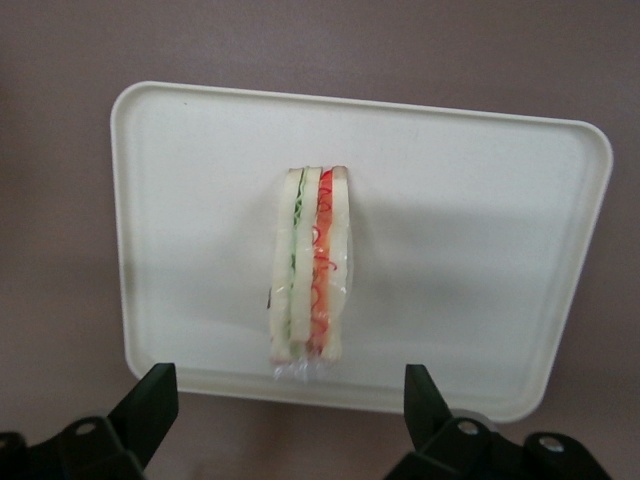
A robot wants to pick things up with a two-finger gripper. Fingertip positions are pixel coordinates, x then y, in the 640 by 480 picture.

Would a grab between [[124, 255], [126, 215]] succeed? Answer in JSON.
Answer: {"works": false, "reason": "too_narrow"}

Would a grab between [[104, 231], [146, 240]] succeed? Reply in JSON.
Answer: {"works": true}

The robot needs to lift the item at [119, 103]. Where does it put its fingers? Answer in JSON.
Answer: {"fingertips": [[110, 240], [141, 243]]}

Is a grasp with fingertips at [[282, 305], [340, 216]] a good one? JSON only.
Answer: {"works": false, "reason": "finger_hits_object"}

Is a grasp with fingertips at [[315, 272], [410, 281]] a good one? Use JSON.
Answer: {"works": false, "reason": "finger_hits_object"}

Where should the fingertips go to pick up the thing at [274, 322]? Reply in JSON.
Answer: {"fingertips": [[263, 266], [357, 276]]}

